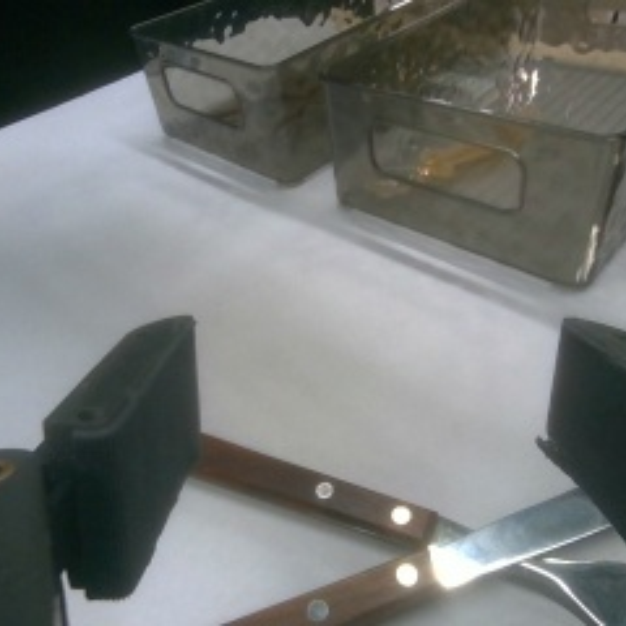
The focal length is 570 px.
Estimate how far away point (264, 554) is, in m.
0.188
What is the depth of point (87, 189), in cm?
39.2
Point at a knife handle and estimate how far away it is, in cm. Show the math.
Pixel: (233, 465)
Edges: (308, 512), (321, 472)
Span in pixels = √((321 − 308)² + (512 − 472)²) = 42 px
Physical span ≈ 1.4 cm
Depth = focal length × physical span / span in pixels = 570 × 1.4 / 42 = 19.0 cm
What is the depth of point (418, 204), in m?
0.292
